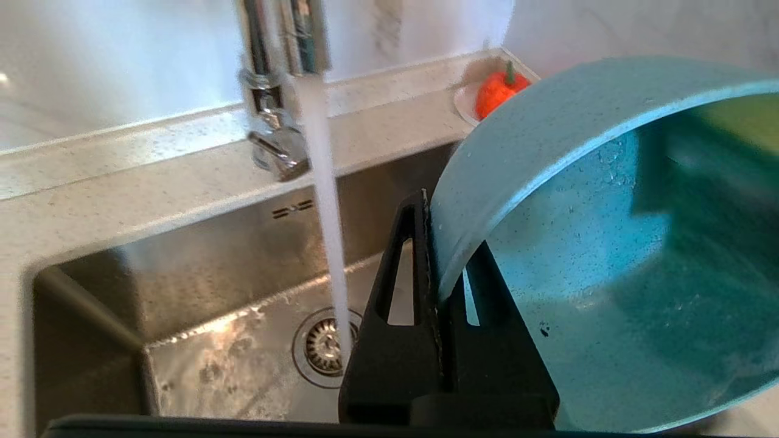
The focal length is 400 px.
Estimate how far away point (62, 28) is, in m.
0.339
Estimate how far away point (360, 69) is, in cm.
50.5
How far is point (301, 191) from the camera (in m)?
0.460
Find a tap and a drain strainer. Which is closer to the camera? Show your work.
Tap: at (282, 151), depth ≈ 37.0 cm
Drain strainer: at (314, 342), depth ≈ 55.4 cm
Depths: 37.0 < 55.4
Closer: tap
